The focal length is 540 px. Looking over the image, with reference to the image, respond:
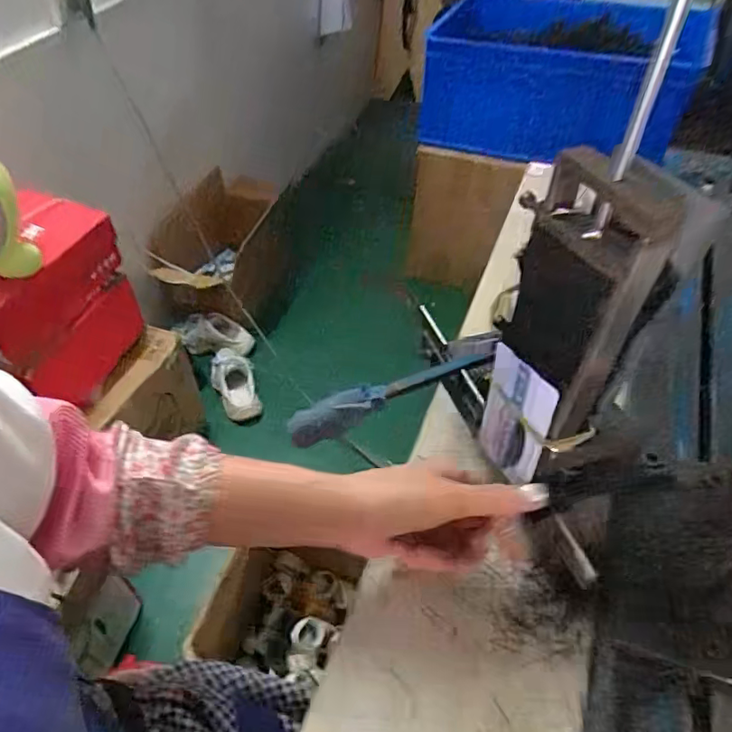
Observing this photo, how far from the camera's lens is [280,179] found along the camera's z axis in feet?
4.854

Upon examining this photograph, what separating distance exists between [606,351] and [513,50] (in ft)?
4.046

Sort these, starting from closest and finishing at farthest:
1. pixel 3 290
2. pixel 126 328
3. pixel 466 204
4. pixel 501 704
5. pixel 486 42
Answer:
pixel 501 704 → pixel 3 290 → pixel 126 328 → pixel 486 42 → pixel 466 204

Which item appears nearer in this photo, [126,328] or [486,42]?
[126,328]

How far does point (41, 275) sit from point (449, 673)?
94.2cm

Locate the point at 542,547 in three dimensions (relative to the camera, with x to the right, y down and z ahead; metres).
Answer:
(0.130, 0.136, 0.402)

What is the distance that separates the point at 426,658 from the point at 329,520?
0.397ft

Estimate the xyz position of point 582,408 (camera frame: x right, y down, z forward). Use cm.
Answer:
(11.7, 2.5, 30.4)

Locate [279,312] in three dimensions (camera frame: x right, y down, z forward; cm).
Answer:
(-23.6, -14.1, 146.2)

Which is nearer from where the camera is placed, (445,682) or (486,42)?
(445,682)

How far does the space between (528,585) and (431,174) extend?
48.44 inches

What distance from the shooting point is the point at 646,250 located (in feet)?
0.767

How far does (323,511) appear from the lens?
1.088 ft

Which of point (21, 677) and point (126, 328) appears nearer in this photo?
point (21, 677)

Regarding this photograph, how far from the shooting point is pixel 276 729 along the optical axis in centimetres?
39.0

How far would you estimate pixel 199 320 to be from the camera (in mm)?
1480

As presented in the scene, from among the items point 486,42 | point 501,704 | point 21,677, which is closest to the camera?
point 21,677

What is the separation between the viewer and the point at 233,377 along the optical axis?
1.394 metres

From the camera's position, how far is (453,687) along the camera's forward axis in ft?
1.116

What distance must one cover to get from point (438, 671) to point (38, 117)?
5.231ft

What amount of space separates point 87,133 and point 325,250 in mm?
679

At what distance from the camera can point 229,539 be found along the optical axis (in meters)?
0.349

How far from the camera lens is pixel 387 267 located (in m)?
1.521
